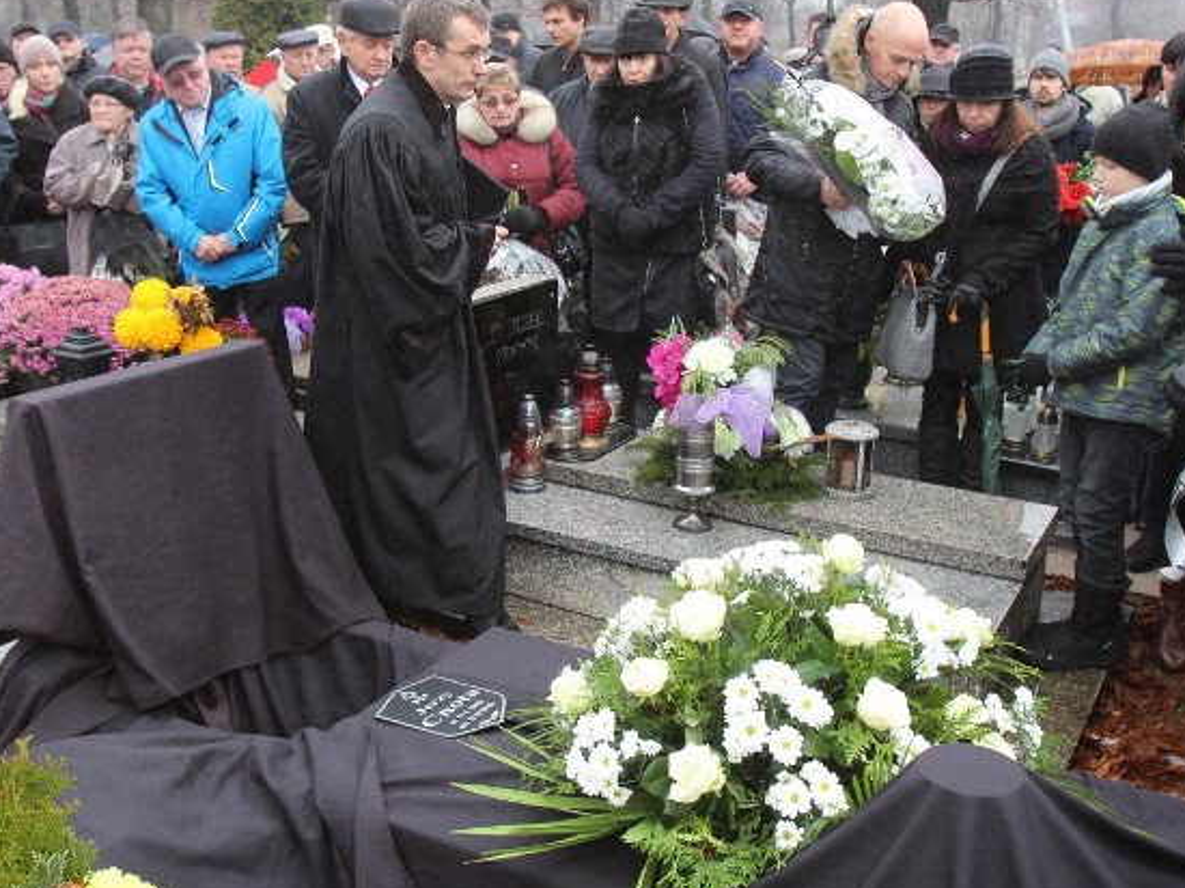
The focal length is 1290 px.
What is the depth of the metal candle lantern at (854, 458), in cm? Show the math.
Edges: (852, 419), (852, 497)
Actual span ≈ 30.1 cm
Span in pixels = 497 − 419 = 78 px
Depth = focal length × actual span ÷ span in pixels = 1290 × 30.1 ÷ 78 = 497.8 cm
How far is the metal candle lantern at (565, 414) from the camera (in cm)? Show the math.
Edges: (568, 380), (562, 458)
Actual span ≈ 33.0 cm
Span in pixels = √((568 − 562)² + (458 − 380)²) = 78 px
Depth = focal length × actual span ÷ span in pixels = 1290 × 33.0 ÷ 78 = 545.8 cm
